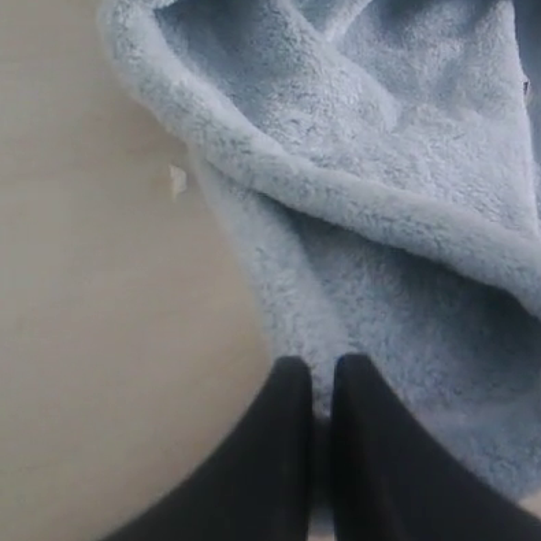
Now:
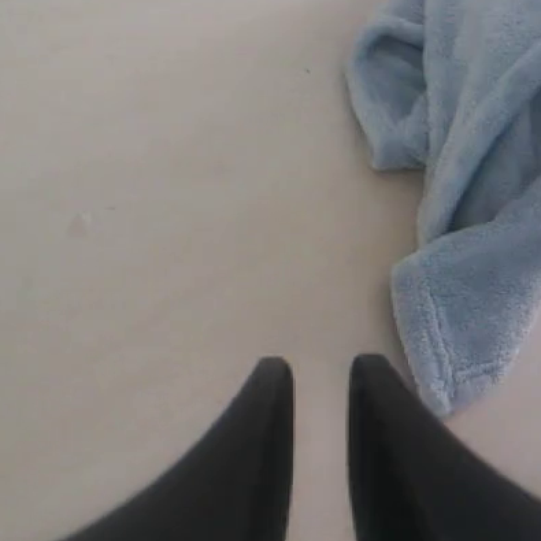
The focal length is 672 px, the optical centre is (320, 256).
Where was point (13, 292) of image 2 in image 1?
[52, 275]
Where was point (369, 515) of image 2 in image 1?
on the gripper
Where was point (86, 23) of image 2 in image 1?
out of view
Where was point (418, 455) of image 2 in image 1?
on the gripper
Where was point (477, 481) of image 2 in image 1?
on the gripper
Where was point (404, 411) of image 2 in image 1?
on the gripper
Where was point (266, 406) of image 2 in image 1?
on the gripper
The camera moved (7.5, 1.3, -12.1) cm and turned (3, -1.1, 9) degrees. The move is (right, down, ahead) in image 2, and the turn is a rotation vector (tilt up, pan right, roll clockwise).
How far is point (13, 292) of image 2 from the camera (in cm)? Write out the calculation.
In image 1: (52, 275)
Lens distortion: small
With the camera's turn undone = (52, 275) rotated by (-3, 1.1, -9) degrees = (75, 351)
Disparity in x = 75 − 13 = 62 px
Pixels from centre = 75 − 320 = -245 px
Depth = (focal length × move right − pixels from centre × move ahead) / disparity = (672 × 7.5 − (-245) × (-12.1)) / 62 = (5040 − 2964.5) / 62 = 2075.5 / 62 = 33.5 cm
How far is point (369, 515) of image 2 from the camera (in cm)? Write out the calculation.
In image 1: it moves with the camera, so can't triangulate
Depth by eye ≈ 9.8 cm
